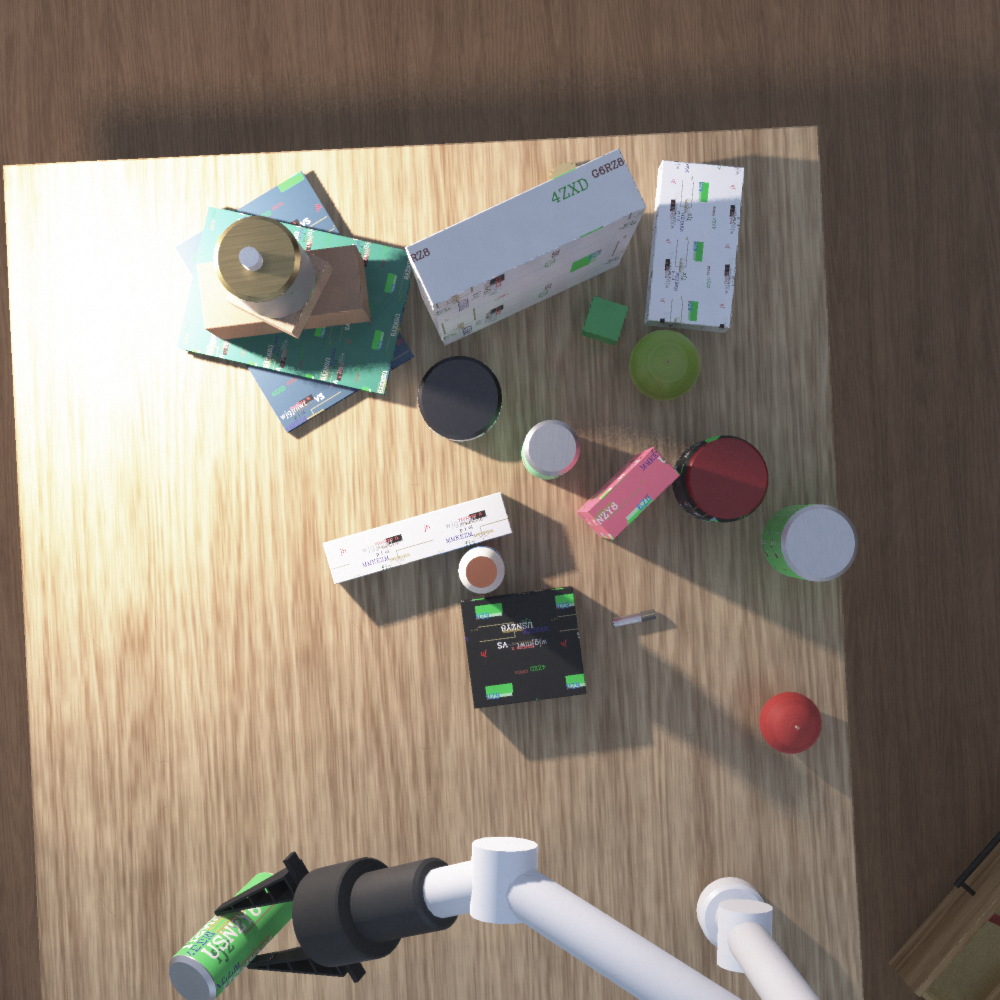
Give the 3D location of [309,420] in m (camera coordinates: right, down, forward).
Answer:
(-0.196, -0.082, 1.516)

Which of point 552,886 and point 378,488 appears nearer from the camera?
point 552,886

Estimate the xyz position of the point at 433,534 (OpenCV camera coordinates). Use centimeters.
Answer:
(-6.7, 3.5, 147.8)

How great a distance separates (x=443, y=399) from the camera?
148.2 cm

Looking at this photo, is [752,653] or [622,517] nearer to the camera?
[622,517]

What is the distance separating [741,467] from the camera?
141.2 cm

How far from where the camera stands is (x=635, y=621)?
4.937 feet

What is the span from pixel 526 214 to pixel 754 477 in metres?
0.359

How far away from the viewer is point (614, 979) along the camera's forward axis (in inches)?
42.90

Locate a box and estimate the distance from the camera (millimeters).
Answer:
(523, 647), 1480 millimeters

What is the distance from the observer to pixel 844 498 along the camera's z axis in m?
2.446

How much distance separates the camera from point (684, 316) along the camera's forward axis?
1478 mm

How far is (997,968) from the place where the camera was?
7.967ft

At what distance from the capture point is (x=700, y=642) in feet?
4.969

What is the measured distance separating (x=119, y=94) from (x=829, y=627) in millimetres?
1571

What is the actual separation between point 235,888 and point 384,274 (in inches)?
25.42

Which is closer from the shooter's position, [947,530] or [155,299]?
[155,299]

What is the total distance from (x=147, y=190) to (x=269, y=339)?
0.205 meters
